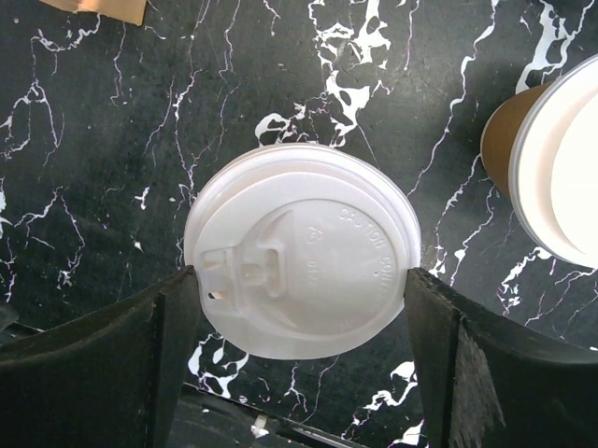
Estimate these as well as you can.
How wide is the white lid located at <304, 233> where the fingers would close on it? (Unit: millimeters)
84 mm
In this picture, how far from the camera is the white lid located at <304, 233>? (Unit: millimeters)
138 mm
